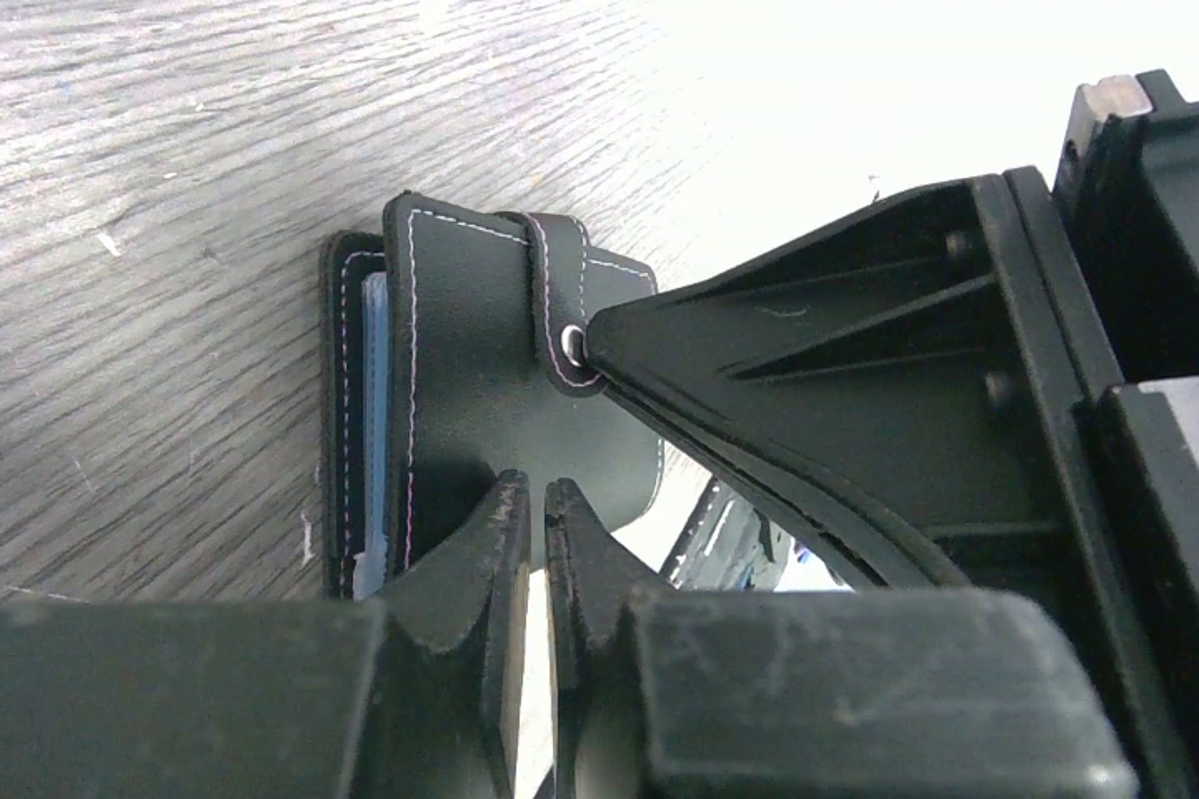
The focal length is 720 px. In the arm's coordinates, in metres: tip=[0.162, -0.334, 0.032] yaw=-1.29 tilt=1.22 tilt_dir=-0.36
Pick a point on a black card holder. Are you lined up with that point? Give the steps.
Black card holder: pixel (472, 383)
Where the gripper would land if lowered vertically: (534, 490)
Gap right in the image ~ -0.018 m
Gap up in the image ~ 0.022 m
Image right, in the arm's axes = (cos(yaw), sin(yaw)) = (cos(-1.29), sin(-1.29)) = (0.277, -0.961)
Image up, in the arm's axes = (-sin(yaw), cos(yaw)) = (0.961, 0.277)
Move = gap right * image right + gap up * image up = -0.018 * (0.277, -0.961) + 0.022 * (0.961, 0.277) = (0.016, 0.023) m
Target = tip + move = (0.162, -0.334) + (0.016, 0.023) = (0.178, -0.311) m
Length of the move = sqrt(0.016**2 + 0.023**2) = 0.028 m
Lined up (within 0.02 m)? 0.028 >= 0.02, so no
